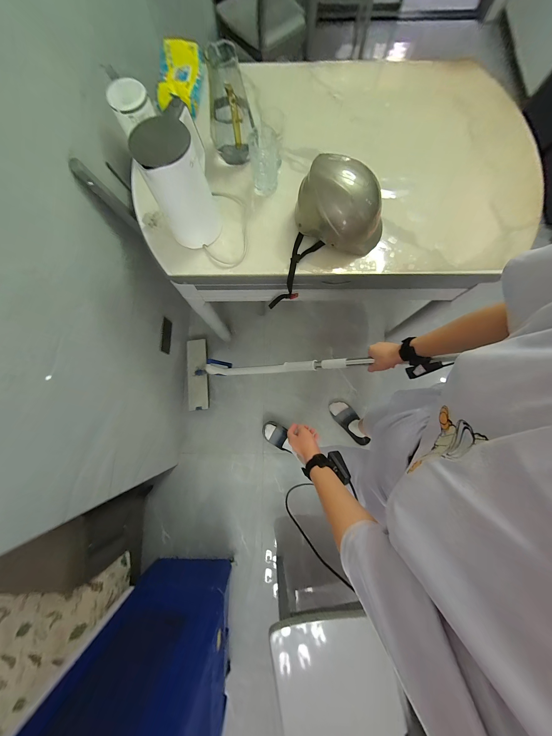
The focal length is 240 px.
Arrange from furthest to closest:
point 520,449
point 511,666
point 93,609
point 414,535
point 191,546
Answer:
point 191,546
point 93,609
point 414,535
point 520,449
point 511,666

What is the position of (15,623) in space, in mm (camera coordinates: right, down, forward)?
(-941, 923, 849)

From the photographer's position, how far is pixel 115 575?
963 millimetres

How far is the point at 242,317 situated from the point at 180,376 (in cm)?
51.5

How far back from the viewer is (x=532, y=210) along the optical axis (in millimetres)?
748

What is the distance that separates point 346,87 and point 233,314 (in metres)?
1.028

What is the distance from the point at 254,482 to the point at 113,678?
776 mm

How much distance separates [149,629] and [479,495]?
1.220 metres

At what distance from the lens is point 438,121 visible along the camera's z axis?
841mm

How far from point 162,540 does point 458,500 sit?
58.18 inches

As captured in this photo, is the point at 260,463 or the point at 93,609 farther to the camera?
the point at 260,463

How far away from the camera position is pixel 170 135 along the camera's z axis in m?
0.494

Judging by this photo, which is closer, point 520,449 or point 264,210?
point 520,449

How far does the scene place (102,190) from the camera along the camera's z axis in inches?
28.09

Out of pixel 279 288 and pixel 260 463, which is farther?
pixel 260 463

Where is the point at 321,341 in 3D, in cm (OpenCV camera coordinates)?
(28.5, -16.5, 147.0)

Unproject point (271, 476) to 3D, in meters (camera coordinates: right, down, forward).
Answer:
(-0.024, 0.606, 1.311)

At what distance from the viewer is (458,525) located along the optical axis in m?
0.206

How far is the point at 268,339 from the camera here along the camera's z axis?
1.486 meters

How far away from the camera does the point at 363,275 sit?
70.5cm

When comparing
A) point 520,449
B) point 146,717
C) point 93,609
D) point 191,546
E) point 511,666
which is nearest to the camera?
point 511,666

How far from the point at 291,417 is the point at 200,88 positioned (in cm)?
143.1

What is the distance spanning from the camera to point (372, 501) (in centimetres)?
52.5
